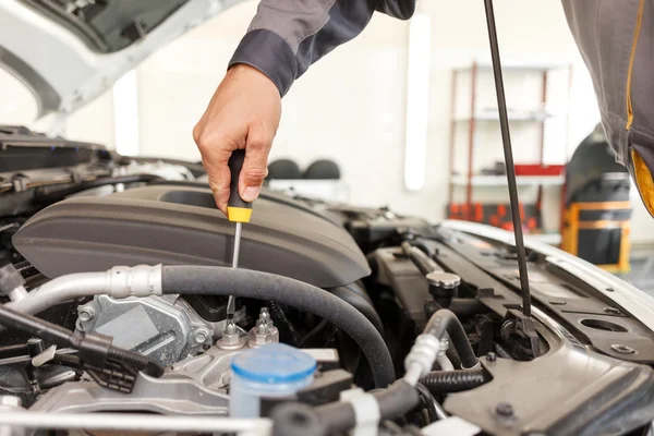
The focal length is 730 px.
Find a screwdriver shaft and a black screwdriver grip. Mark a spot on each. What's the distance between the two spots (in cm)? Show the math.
Screwdriver shaft: pixel (234, 265), depth ≈ 78.1 cm
Black screwdriver grip: pixel (234, 186), depth ≈ 83.3 cm
Offset in the image plane ≈ 8.6 cm
Depth offset = 83.3 − 78.1 = 5.2 cm
Total distance = √(offset in the image plane² + depth offset²) = √(8.6² + 5.2²) = 10.0 cm
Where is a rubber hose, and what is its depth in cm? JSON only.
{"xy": [283, 297], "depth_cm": 69.2}
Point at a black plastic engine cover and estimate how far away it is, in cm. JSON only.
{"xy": [186, 238], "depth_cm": 80.8}
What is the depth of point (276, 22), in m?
0.924
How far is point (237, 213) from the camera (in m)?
0.814
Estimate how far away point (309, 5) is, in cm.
97.0
